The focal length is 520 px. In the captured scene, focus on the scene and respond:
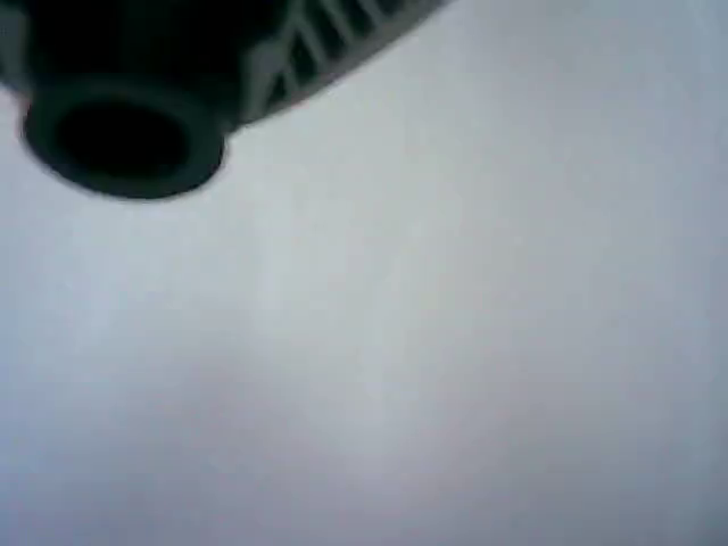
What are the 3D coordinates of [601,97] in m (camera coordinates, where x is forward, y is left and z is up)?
(0.168, -0.079, 0.054)

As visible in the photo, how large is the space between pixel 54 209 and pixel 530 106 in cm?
17.2

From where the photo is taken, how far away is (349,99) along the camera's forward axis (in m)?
0.17

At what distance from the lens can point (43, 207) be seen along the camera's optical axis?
0.19 metres

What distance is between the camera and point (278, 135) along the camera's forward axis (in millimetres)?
177

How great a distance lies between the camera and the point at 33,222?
19.3 cm

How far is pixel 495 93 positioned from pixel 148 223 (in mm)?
131

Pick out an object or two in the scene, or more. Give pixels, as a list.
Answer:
- black sleeve [123, 137]

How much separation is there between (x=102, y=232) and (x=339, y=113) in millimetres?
99

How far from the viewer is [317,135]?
17.6 cm

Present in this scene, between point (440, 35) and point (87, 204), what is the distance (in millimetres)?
137

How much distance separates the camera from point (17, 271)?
20.1cm

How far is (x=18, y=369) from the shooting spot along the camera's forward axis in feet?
0.72

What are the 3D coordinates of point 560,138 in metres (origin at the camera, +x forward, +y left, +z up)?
(0.173, -0.068, 0.042)

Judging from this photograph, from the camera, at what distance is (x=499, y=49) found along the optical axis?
0.538 ft
